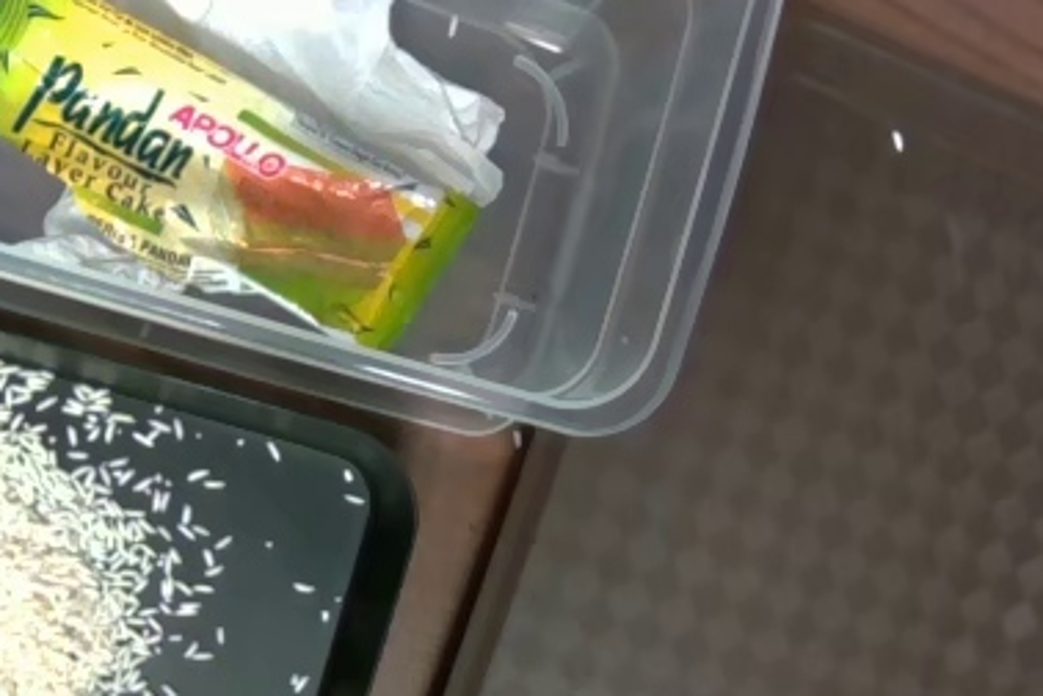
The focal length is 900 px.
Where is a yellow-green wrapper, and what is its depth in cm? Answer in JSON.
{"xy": [202, 172], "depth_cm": 24.6}
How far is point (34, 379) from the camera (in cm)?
27.5
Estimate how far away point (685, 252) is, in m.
0.191
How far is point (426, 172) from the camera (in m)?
0.260
